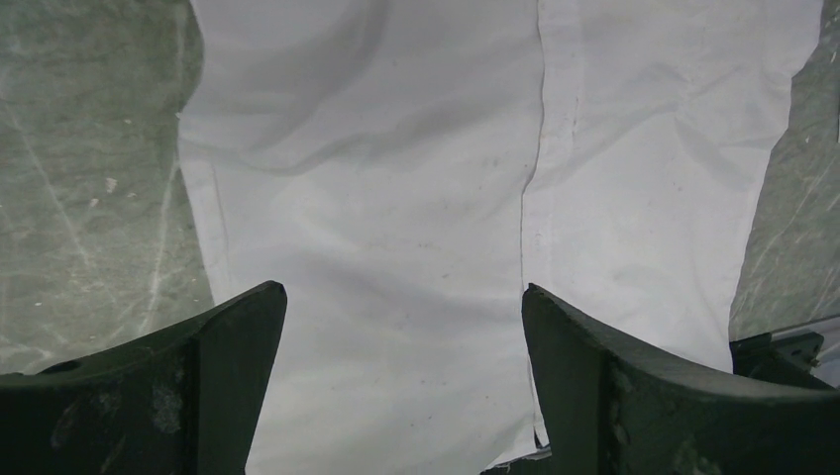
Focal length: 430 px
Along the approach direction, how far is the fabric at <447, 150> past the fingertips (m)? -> approximately 0.123 metres
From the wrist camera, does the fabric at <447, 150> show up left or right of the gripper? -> right
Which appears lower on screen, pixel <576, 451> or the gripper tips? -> pixel <576, 451>
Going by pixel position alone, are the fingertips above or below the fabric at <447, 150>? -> below
